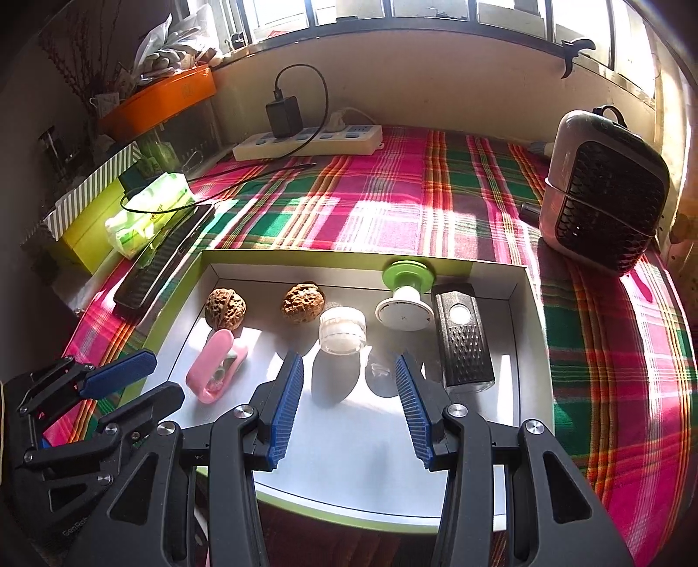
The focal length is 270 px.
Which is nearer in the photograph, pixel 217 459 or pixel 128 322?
pixel 217 459

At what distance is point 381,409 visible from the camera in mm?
138

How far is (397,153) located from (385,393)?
0.322 m

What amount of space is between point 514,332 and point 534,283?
57 mm

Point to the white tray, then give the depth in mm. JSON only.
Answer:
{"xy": [521, 332], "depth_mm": 140}

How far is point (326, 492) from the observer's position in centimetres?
11.2

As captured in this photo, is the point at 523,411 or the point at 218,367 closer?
the point at 523,411

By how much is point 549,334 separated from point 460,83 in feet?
1.362

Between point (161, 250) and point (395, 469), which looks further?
point (161, 250)

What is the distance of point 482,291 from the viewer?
0.165 m

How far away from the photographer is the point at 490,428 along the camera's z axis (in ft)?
0.230

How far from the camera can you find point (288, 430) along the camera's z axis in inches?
3.36

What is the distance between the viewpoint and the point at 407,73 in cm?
33.2

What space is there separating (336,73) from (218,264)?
1.346ft

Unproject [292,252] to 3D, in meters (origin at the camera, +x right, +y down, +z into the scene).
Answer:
(-0.037, -0.027, 0.178)

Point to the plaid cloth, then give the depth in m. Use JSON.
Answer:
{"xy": [393, 210], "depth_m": 0.250}

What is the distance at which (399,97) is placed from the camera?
37.2 centimetres

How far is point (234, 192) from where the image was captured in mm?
329

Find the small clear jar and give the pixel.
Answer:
[343, 329]

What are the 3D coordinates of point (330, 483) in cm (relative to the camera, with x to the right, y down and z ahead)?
(-0.9, 10.1, 11.5)
